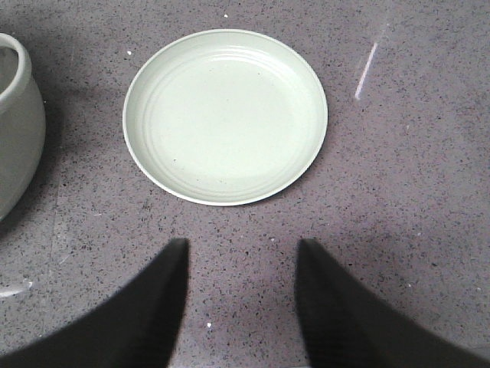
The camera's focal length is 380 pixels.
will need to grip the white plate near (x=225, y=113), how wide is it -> 7.6 in
